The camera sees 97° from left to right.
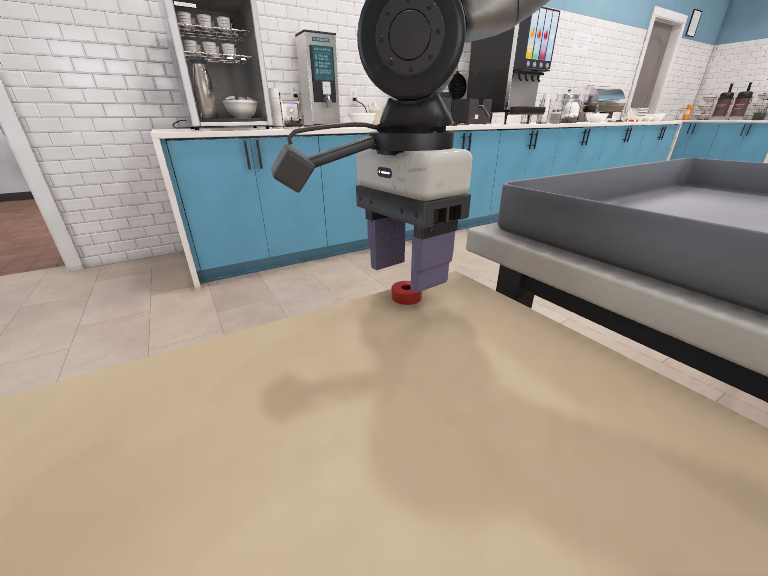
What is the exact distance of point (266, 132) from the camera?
6.217 ft

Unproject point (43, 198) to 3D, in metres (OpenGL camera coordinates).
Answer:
(-2.098, 0.552, -2.079)

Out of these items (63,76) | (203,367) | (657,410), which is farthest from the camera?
(63,76)

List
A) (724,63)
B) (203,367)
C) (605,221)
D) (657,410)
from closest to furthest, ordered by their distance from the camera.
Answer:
(657,410) < (203,367) < (605,221) < (724,63)

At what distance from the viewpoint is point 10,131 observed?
1906mm

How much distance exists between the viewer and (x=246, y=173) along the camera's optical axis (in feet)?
6.365

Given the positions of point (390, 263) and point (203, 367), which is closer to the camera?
point (203, 367)

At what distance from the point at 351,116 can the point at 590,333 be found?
199.7 cm

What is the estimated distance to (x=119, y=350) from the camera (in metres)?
1.498

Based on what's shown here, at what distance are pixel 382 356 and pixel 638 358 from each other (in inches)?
63.28

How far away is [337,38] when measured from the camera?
8.514 ft

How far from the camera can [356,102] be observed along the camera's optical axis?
2.844m

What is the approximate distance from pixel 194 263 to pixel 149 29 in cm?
146.1

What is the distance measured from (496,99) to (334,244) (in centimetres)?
203.1

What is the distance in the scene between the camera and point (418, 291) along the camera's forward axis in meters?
0.296

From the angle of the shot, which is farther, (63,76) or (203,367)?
(63,76)

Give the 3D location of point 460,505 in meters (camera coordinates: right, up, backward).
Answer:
(0.036, -0.102, -0.158)

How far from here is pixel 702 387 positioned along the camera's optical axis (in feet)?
4.170

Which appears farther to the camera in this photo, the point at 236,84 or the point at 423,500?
the point at 236,84

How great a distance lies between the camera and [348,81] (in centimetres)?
275.4

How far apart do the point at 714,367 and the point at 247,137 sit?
213.1 centimetres

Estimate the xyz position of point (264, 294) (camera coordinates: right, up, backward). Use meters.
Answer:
(-0.697, -0.038, -1.969)

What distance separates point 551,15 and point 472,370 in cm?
355.6
